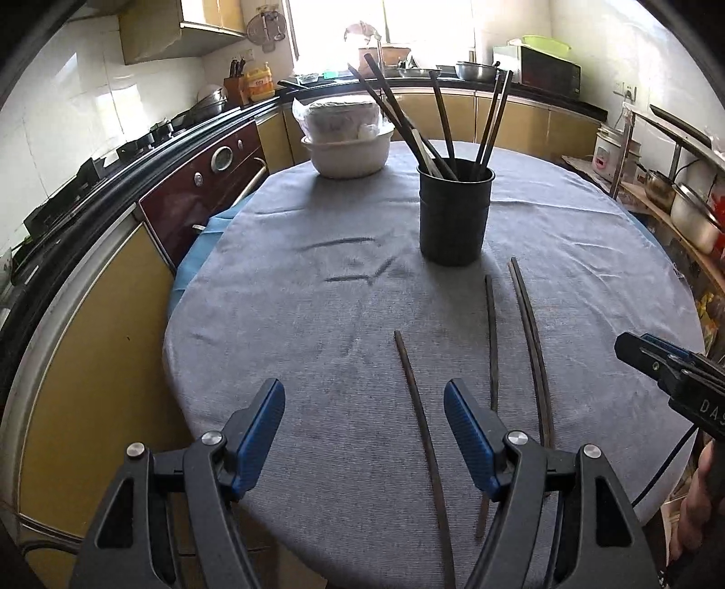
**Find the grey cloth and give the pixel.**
(295, 317)

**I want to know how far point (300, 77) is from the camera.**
120.3 centimetres

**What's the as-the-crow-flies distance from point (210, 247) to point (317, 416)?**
32.4 centimetres

